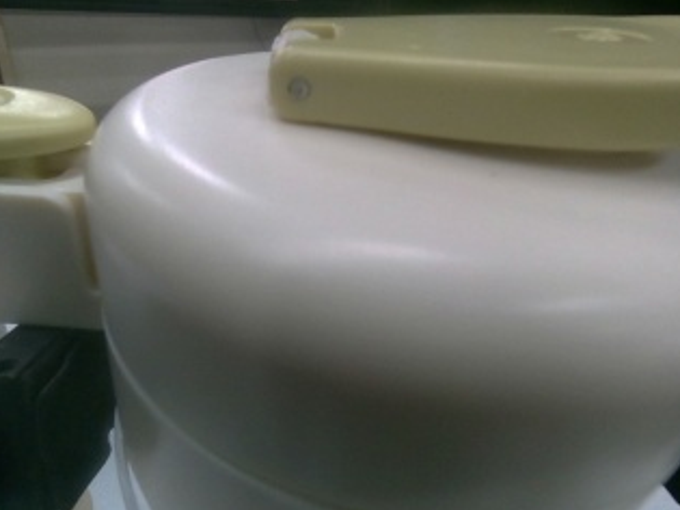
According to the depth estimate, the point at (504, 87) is 0.058 m from the camera.
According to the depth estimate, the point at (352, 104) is 0.062 m from the camera.
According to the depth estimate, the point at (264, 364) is 0.049 m from the camera.
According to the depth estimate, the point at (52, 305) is 0.068 m from the camera.
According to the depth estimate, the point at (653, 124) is 0.058 m from the camera.
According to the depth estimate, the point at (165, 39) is 1.288 m from the camera.
